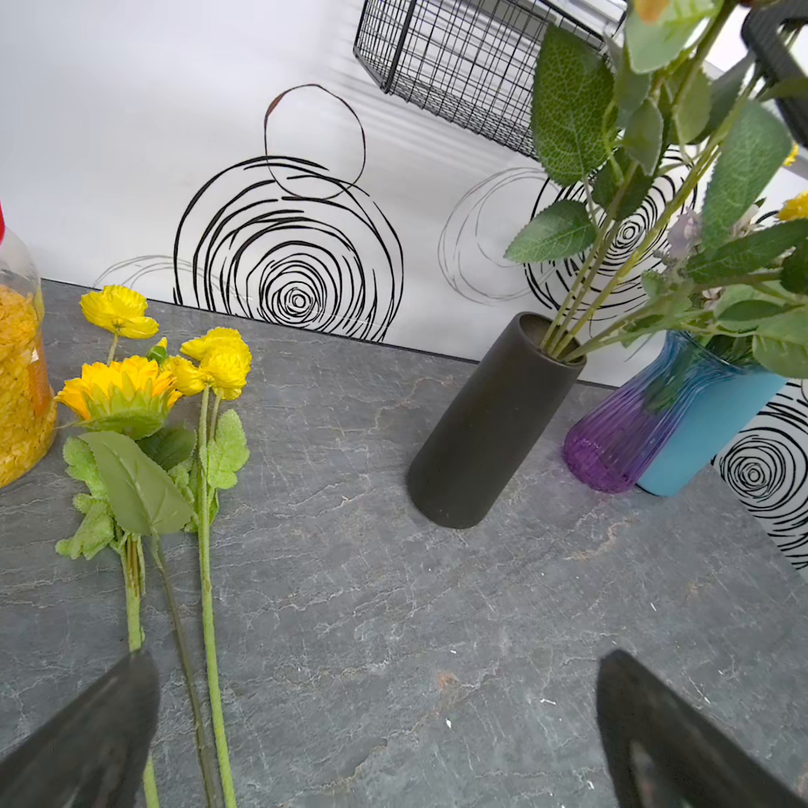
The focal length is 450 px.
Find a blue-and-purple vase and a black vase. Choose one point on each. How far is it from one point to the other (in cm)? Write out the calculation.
Blue-and-purple vase: at (667, 420), depth ≈ 56.5 cm
Black vase: at (490, 427), depth ≈ 39.5 cm
Gap across the image ≈ 26.3 cm
Depth gap = 56.5 - 39.5 = 17.0 cm
Total distance = sqrt(gap across the image^2 + depth gap^2) = sqrt(26.3^2 + 17.0^2) = 31.3 cm
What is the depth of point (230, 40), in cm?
45.3
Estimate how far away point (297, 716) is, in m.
0.321
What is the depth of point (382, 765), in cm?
31.9
